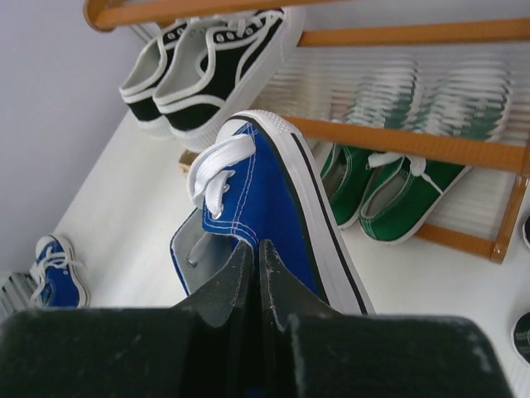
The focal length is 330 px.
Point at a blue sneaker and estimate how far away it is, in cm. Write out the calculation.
Location: (254, 182)
Edges: (176, 264), (328, 203)
Size in pixels = √((328 − 176)² + (264 − 203)²) = 164 px
Actual size ≈ 8.9 cm
Depth = focal length × actual size / size in pixels = 330 × 8.9 / 164 = 17.9 cm
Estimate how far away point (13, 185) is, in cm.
78.1
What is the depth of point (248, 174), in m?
0.177
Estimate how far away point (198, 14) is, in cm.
30.0
